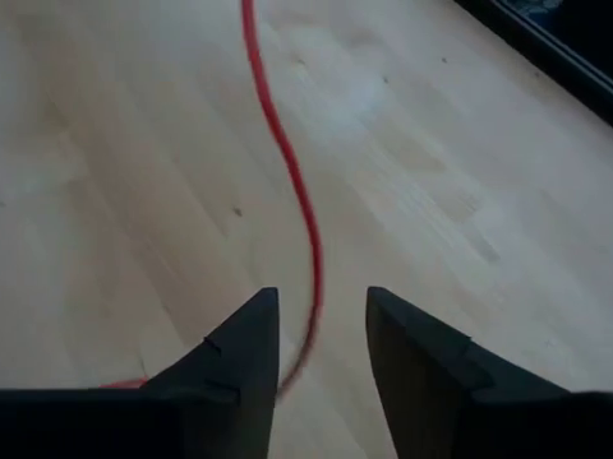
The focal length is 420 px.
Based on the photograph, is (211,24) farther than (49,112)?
Yes

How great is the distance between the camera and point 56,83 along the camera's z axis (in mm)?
253

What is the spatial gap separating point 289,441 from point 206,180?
144 mm

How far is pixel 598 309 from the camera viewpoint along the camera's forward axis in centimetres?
25.3

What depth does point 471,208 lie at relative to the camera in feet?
0.902

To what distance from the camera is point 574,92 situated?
378 millimetres

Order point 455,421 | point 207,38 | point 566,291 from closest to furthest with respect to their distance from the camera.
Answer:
point 455,421
point 566,291
point 207,38

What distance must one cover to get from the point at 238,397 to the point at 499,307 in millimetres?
219

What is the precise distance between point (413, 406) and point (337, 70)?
29.1cm

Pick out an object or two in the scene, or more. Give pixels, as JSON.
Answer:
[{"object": "cord", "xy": [285, 142]}]

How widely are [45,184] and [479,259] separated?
9.81 inches

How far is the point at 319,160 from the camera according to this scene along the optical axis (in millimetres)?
267

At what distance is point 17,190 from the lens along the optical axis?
0.208m

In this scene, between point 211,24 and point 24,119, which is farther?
point 211,24

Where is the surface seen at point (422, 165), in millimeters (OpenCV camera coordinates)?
(78, -44, 286)

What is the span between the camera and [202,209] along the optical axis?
227mm

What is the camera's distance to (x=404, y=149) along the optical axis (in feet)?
0.953

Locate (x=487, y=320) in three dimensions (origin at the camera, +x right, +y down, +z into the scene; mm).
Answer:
(98, 50, 231)
